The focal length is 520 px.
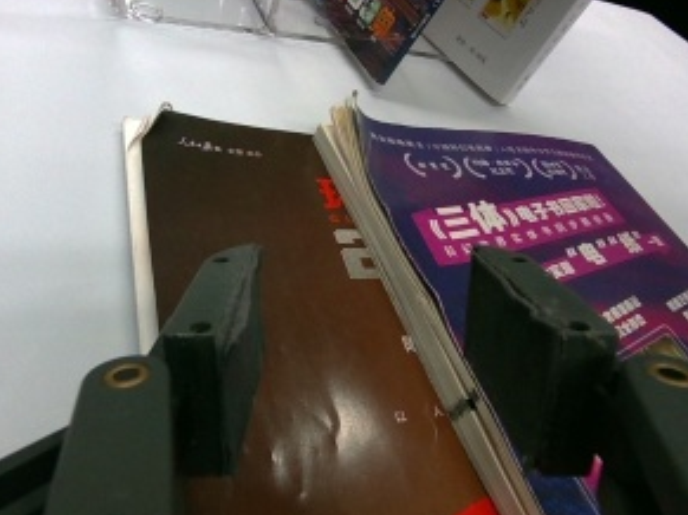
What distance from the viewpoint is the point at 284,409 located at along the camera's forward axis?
138mm

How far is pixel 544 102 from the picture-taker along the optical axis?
34.4 centimetres

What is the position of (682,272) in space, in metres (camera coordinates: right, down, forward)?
(0.158, 0.007, 0.246)

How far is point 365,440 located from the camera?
0.141 meters

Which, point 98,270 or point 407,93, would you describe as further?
point 407,93

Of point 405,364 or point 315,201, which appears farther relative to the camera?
point 315,201

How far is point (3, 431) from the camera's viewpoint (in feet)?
0.378

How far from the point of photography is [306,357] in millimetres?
151

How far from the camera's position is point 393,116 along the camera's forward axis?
26.4 centimetres

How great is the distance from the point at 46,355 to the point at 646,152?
0.369 meters

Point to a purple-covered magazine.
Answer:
[580,249]

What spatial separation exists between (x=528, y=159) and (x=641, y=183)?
0.343 feet

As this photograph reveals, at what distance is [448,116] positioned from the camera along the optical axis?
284mm

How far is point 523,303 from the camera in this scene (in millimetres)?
83

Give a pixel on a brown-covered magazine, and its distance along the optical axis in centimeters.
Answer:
(284, 355), 14.9 centimeters

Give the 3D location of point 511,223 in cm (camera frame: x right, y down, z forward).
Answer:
(7.1, -1.4, 21.9)

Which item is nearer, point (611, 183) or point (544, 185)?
point (544, 185)

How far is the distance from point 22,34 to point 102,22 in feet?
0.123

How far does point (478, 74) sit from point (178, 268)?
0.236 metres
